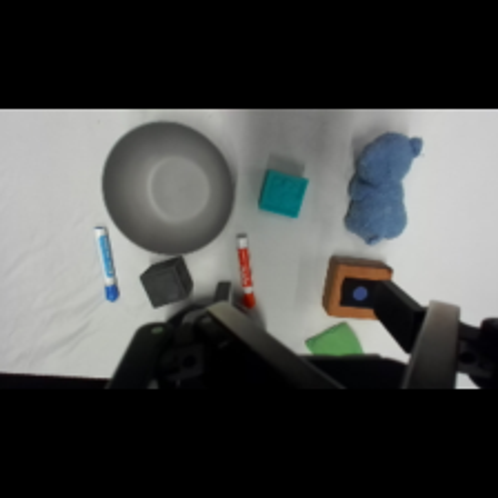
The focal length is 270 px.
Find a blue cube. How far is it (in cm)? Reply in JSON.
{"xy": [285, 192], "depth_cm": 36.9}
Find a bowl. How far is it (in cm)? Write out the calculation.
Pixel: (170, 187)
Endpoints: (123, 232), (211, 144)
Size in the image = √((211 - 123)² + (232 - 144)²) = 124 px
Physical size ≈ 17.2 cm
Depth = focal length · physical size / size in the image = 270 · 17.2 / 124 = 37.5 cm
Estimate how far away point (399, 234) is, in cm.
39.4
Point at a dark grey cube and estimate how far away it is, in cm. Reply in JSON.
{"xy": [165, 281], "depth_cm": 39.7}
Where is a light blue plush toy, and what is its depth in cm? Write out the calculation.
Pixel: (381, 187)
Endpoints: (370, 243), (391, 134)
Size in the image = √((391 - 370)² + (243 - 134)²) = 111 px
Physical size ≈ 14.8 cm
Depth = focal length · physical size / size in the image = 270 · 14.8 / 111 = 36.0 cm
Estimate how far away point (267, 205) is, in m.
0.373
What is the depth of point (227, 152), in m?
0.399
